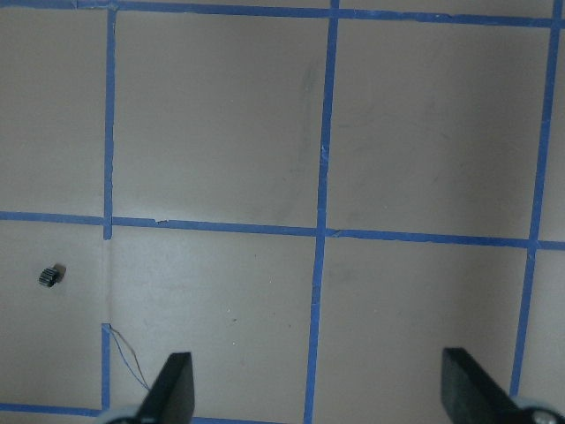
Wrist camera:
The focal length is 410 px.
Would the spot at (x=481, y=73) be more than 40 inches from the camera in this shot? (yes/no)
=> no
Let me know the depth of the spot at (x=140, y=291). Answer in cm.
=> 48.2 centimeters
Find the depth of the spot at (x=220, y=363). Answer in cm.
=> 48.8 centimeters
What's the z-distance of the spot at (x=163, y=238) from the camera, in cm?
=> 47.4 centimeters
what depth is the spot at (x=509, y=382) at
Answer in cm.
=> 47.7 centimeters
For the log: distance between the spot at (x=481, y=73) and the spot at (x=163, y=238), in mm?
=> 397 millimeters
